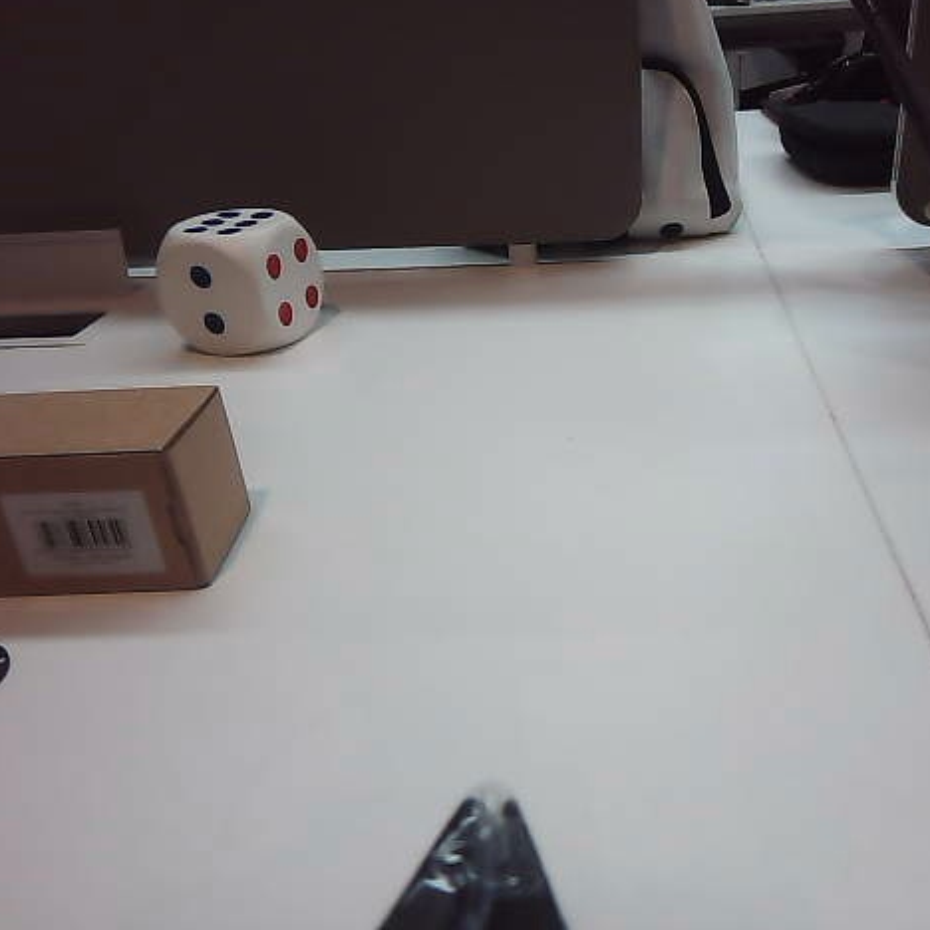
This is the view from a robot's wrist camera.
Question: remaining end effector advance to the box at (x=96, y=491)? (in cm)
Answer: 23.7

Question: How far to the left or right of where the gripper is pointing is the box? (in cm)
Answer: left 18.8

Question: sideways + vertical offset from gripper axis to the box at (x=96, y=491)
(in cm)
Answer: left 18.8, down 12.3

